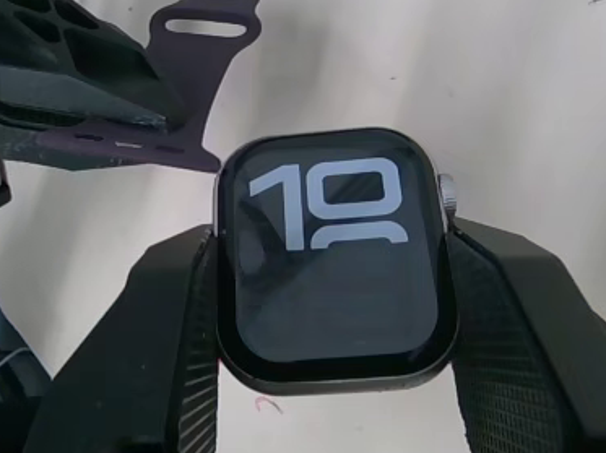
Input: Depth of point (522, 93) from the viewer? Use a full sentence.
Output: By my estimate, point (522, 93) is 153 mm from the camera.
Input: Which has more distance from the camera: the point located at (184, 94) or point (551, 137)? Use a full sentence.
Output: Between point (551, 137) and the point located at (184, 94), the one lying at greater depth is point (551, 137).
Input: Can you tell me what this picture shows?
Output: A smartwatch with a dark screen and pale digits is held between two black gripper fingers above a whitish, slightly marked surface.
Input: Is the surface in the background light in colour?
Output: Yes, the background surface is whitish.
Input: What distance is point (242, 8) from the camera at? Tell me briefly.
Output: The depth at point (242, 8) is 143 mm.
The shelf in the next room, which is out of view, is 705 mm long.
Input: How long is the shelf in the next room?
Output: The shelf in the next room is 705 mm long.
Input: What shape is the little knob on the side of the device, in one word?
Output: Cylindrical
